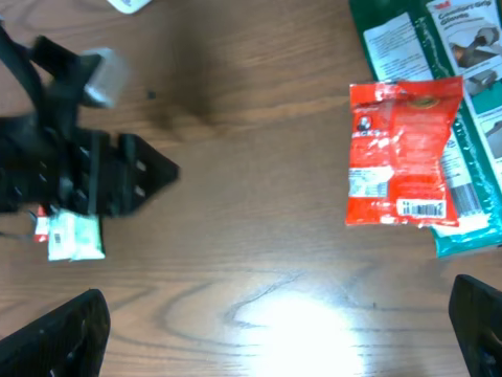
Would you be wrong to say the red packet at <404, 111> is in neither the centre nor the right of the picture?
A: yes
B: no
A: yes
Sorting detections by x ascending, would the red packet at <404, 111> come before or after an object sitting exactly at the image centre?
A: after
B: before
A: after
